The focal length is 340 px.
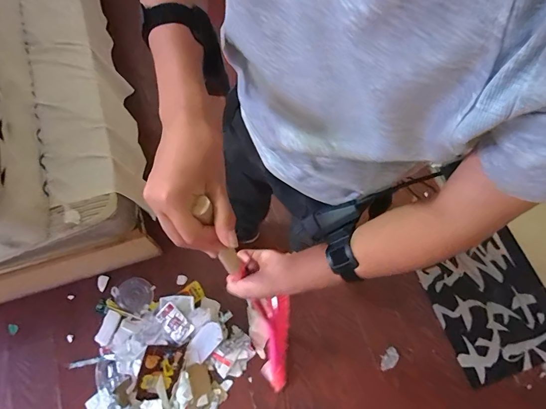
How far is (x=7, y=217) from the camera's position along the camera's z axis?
761 millimetres

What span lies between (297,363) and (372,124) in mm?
1117

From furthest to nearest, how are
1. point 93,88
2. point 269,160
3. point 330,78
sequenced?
point 93,88 > point 269,160 > point 330,78

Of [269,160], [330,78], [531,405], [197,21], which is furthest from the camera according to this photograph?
[531,405]

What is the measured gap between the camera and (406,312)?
4.167 ft

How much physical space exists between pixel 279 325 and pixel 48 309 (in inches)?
32.77

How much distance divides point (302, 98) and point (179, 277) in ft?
3.54

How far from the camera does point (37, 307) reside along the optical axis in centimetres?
122.6

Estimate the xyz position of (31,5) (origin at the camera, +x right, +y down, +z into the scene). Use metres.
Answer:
(-0.837, -0.690, 1.181)

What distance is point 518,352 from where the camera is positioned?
47.67 inches

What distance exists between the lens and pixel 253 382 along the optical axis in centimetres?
116.3

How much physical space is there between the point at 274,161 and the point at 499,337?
1206mm

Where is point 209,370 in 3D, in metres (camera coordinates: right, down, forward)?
(-0.214, 0.566, 1.157)

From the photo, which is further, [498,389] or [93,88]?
[498,389]

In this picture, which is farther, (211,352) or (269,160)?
(211,352)

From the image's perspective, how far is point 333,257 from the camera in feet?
1.41

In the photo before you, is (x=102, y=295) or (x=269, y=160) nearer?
(x=269, y=160)

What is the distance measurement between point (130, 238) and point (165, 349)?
1.275 ft

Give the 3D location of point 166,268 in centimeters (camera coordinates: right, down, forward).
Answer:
(-40.3, 24.3, 129.1)

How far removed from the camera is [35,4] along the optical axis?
1.19 m

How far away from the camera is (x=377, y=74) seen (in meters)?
0.24

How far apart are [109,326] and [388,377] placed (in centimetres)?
100.1

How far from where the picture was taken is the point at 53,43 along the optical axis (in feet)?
3.76
